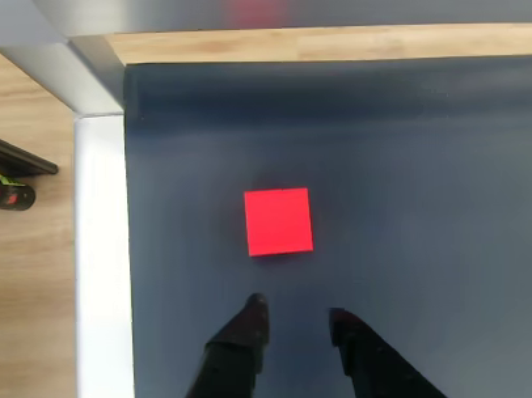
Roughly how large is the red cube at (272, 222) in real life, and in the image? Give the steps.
True span ≈ 3.0 cm
Edges: (247, 224), (311, 219)
Span in the image = √((311 − 247)² + (224 − 219)²) = 64 px
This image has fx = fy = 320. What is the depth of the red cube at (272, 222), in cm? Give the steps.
Depth = focal length × true span ÷ span in the image = 320 × 3.0 ÷ 64 = 15.0 cm
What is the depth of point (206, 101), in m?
0.19
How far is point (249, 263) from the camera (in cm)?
17.8
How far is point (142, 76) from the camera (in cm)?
18.5
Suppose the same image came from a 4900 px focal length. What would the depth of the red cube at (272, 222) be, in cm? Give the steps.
Depth = focal length × true span ÷ span in the image = 4900 × 3.0 ÷ 64 = 229.7 cm
